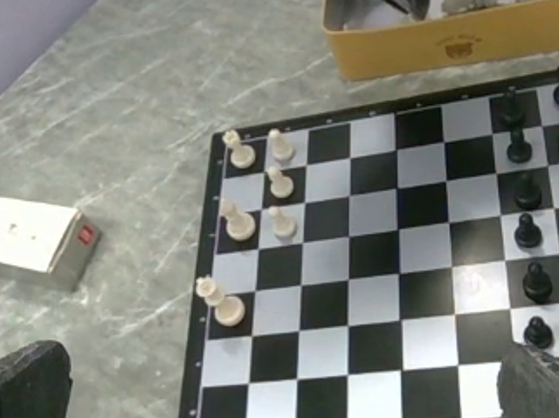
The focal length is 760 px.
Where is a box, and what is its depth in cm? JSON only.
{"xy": [28, 241], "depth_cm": 55.6}
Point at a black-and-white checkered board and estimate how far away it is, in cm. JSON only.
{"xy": [341, 411], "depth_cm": 43.6}
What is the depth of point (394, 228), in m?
0.482
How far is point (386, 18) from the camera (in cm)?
57.2
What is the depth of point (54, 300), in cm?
56.8
